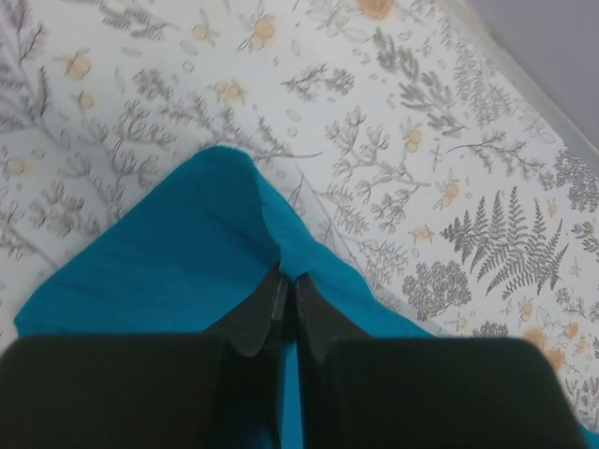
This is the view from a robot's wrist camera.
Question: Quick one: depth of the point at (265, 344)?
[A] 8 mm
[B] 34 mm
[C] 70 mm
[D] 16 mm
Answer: C

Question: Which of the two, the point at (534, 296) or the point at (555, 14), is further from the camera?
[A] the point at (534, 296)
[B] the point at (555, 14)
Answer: A

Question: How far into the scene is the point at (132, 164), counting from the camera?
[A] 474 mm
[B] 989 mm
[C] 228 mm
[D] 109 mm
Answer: C

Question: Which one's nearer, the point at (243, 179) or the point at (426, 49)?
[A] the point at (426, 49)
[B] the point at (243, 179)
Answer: B

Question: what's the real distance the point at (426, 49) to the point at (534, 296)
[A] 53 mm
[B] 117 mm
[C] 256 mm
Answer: C

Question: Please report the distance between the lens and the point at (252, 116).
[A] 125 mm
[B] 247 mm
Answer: B

